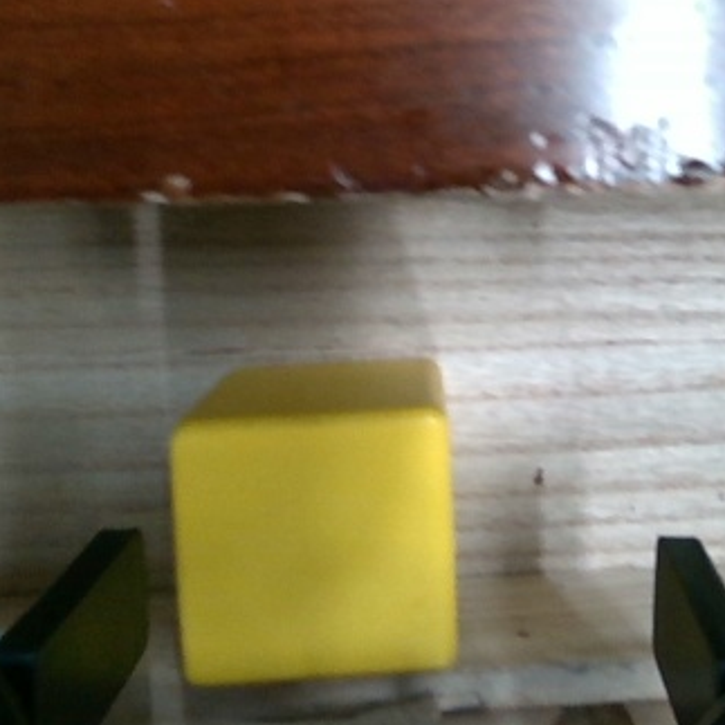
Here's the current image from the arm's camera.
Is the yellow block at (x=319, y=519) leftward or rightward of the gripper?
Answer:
Left
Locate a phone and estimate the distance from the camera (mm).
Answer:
I can't tell, because I don't see any phone.
